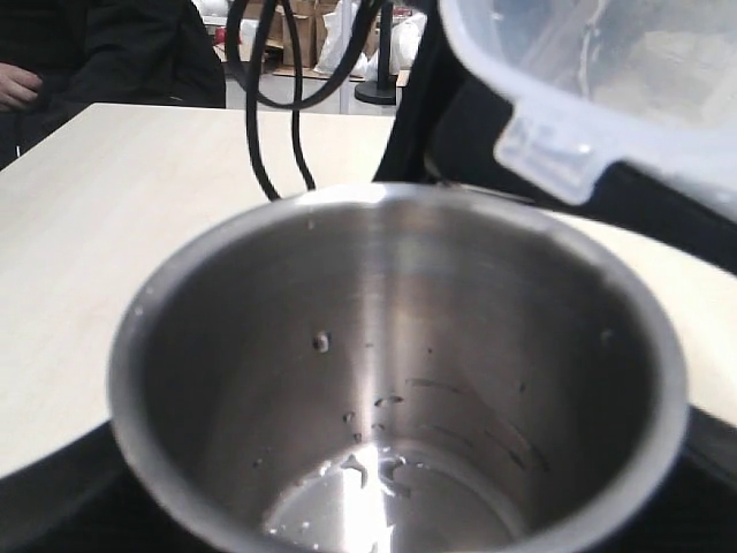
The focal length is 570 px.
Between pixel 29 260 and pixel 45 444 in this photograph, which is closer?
pixel 45 444

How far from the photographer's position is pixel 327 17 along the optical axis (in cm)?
330.7

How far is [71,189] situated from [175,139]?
114mm

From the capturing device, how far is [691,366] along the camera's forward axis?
0.294 metres

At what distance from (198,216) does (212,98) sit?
2.423 feet

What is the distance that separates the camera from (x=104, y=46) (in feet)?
2.778

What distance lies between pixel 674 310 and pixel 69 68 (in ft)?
2.856

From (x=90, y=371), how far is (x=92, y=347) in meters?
0.018

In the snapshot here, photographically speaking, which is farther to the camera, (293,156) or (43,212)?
(293,156)

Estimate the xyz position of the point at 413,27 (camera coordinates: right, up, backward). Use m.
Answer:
(0.250, 1.219, -3.066)

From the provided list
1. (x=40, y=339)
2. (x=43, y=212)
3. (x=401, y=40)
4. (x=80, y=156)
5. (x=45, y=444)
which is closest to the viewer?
(x=45, y=444)

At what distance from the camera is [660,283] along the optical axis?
1.167ft

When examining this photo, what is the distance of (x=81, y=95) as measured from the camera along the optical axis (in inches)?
32.21

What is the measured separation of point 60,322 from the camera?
0.298 m

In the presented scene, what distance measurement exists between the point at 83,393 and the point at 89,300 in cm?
7.1

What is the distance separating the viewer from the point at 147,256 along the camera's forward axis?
353 mm

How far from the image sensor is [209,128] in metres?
0.538

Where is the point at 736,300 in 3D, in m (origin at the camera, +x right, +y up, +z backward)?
(0.222, -0.028, -0.344)

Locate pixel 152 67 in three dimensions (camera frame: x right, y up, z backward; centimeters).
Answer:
(-33.7, 29.3, -89.8)

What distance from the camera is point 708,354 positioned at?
302 millimetres

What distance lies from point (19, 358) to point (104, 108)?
0.363 metres

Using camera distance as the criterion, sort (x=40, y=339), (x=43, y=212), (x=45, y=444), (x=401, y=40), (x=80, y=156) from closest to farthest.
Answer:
(x=45, y=444) → (x=40, y=339) → (x=43, y=212) → (x=80, y=156) → (x=401, y=40)

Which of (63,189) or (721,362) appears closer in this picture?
(721,362)
